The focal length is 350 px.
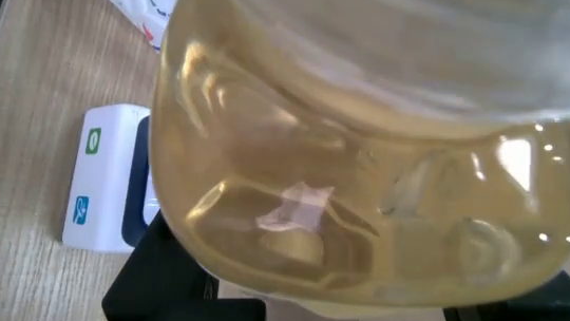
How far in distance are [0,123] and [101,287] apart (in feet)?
0.431

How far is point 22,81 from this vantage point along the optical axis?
226mm

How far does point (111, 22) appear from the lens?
26.6 centimetres

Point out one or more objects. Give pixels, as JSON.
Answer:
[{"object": "scanner", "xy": [102, 190]}, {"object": "bottle", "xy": [373, 173]}]

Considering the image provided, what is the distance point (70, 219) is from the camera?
0.230 metres

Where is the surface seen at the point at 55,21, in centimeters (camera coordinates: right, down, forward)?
(-16.3, -9.9, 24.0)

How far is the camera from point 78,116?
0.248 metres

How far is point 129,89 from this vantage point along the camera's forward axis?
27.5cm

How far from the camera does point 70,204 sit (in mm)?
234

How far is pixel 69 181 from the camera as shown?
0.242 meters

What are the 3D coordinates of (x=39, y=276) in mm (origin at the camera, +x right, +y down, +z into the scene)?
(-162, 76, 229)

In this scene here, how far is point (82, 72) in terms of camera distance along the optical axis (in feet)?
0.825

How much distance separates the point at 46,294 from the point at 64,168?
8.5 cm

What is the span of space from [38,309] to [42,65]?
0.537ft
